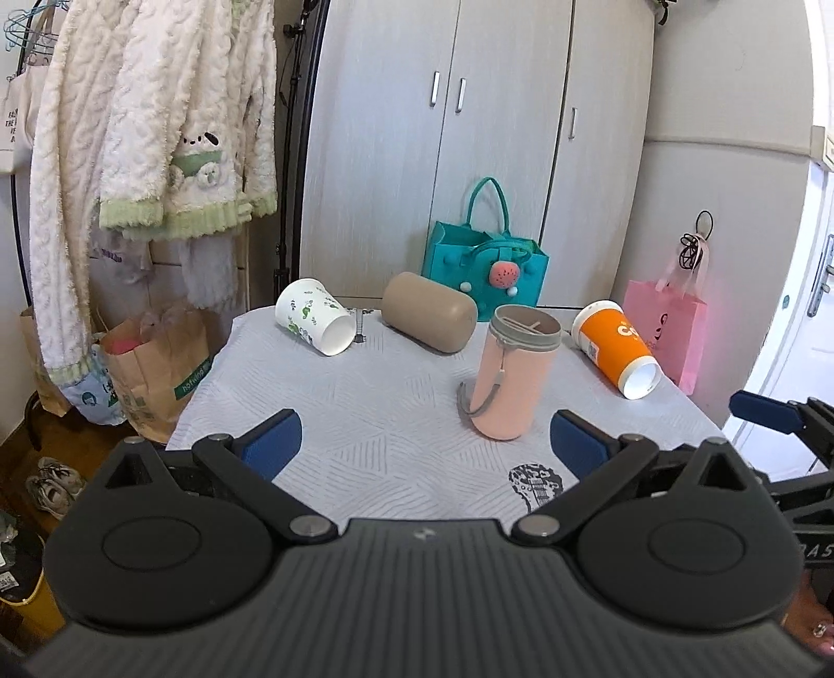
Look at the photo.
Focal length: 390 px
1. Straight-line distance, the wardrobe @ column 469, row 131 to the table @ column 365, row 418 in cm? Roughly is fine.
87cm
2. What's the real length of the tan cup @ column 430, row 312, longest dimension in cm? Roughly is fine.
12cm
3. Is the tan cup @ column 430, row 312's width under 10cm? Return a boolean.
true
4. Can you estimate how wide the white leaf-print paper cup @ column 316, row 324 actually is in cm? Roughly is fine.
6cm
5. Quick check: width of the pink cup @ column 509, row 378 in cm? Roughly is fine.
6cm
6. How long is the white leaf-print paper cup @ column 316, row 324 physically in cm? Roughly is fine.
10cm
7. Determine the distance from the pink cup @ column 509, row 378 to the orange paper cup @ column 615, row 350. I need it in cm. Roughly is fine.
23cm
